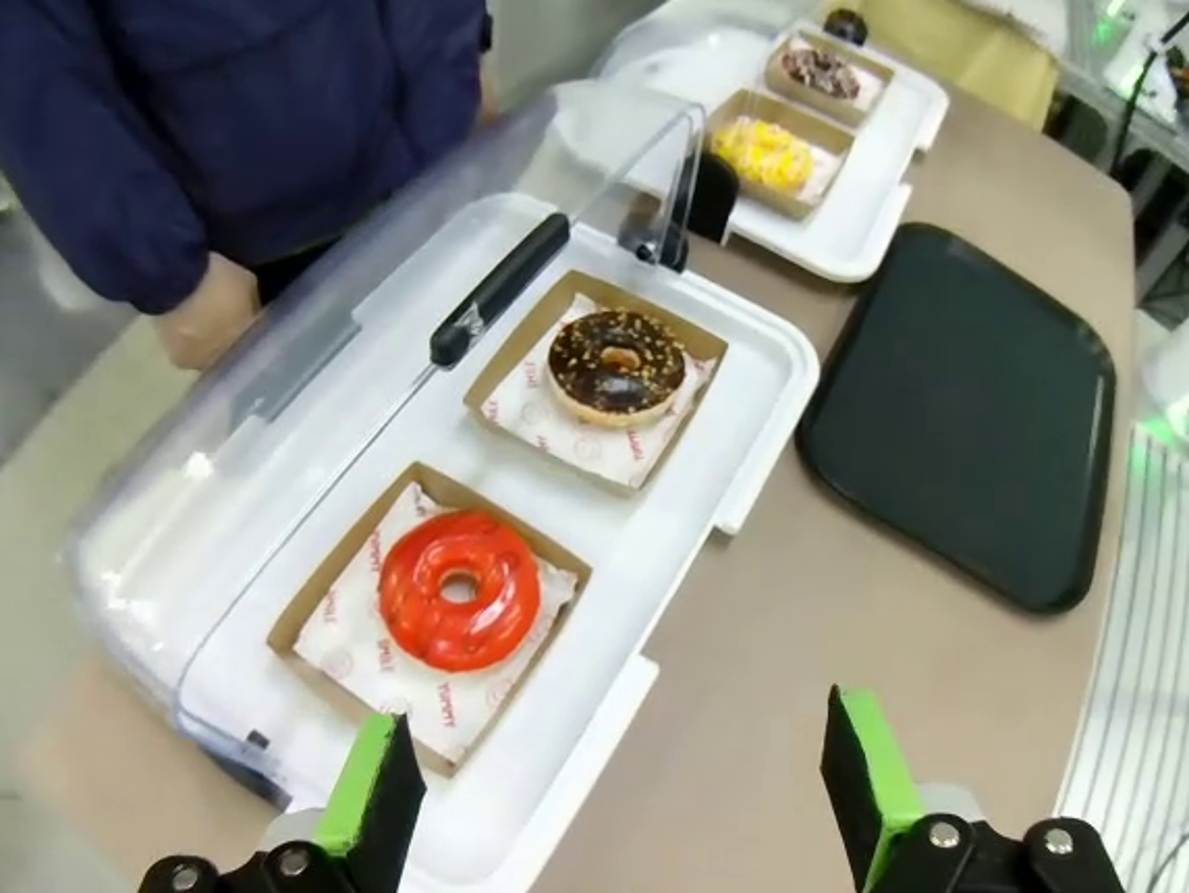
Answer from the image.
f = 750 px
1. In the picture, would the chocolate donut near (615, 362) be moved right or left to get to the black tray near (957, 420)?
right
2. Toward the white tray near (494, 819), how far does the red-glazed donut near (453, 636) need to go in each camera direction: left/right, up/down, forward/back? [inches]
0.9 inches right, 4.0 inches down and 0.4 inches back
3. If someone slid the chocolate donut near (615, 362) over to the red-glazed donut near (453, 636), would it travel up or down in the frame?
down
